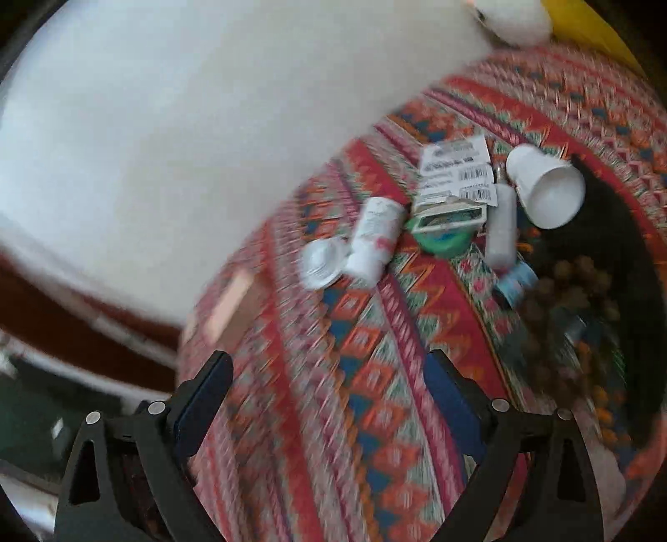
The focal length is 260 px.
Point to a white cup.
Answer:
[547,189]

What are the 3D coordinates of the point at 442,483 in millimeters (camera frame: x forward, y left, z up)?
(153, -98, -172)

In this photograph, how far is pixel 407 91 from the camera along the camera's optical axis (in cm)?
38.7

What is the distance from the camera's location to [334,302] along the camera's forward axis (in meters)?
0.311

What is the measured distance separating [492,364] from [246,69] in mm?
546

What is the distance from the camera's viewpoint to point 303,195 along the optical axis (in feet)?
1.503

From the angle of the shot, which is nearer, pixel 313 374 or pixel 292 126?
pixel 313 374

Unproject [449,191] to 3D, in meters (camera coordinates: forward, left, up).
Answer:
(0.227, -0.123, 0.093)

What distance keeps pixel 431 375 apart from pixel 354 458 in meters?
0.181

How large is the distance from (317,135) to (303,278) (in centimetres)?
29.8

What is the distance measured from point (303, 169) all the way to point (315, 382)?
16.46 inches

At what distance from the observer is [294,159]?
482 mm

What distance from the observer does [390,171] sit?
0.331m

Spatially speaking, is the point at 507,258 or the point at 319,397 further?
the point at 319,397

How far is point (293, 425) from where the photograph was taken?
28.0 centimetres

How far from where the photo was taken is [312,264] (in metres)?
0.347

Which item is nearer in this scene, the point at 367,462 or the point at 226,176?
the point at 367,462

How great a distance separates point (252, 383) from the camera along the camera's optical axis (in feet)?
1.170
